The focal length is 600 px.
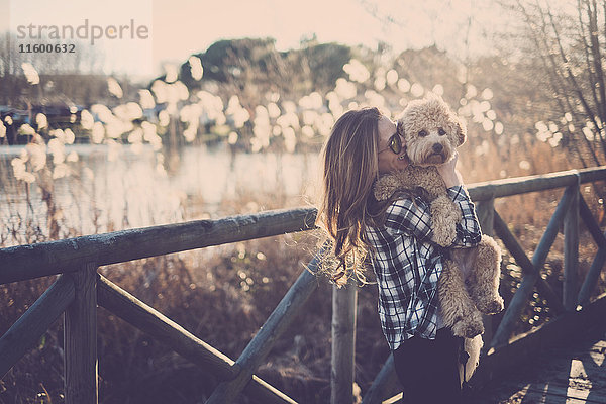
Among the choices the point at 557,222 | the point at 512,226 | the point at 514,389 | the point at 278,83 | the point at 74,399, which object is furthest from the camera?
the point at 278,83

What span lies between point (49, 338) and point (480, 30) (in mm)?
6398

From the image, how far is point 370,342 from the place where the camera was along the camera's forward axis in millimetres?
4461

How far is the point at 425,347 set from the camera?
1.94 m

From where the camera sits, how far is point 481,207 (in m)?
3.15

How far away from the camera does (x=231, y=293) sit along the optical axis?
4.57m

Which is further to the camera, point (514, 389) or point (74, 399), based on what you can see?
point (514, 389)

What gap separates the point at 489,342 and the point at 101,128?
3613 mm

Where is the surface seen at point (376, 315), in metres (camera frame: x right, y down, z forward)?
(0.57, 0.89, 4.66)

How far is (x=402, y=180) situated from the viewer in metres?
2.02

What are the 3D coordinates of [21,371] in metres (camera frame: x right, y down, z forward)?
(-1.62, 0.98, 3.44)

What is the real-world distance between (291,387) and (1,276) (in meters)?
2.87

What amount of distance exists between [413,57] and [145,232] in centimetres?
796

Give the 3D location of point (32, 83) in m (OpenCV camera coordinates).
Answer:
(-2.02, -0.89, 4.46)

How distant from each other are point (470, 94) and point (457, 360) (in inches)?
253

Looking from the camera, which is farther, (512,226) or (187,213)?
(512,226)

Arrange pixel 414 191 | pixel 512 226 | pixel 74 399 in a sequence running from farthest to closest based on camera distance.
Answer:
1. pixel 512 226
2. pixel 414 191
3. pixel 74 399

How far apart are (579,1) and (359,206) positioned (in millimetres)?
4796

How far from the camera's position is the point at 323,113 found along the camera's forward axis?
21.1 ft

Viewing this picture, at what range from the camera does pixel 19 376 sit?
3.41 metres

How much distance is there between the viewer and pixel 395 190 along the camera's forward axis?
6.49 ft

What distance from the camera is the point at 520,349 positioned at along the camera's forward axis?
3.45 meters

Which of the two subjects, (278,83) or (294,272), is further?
(278,83)
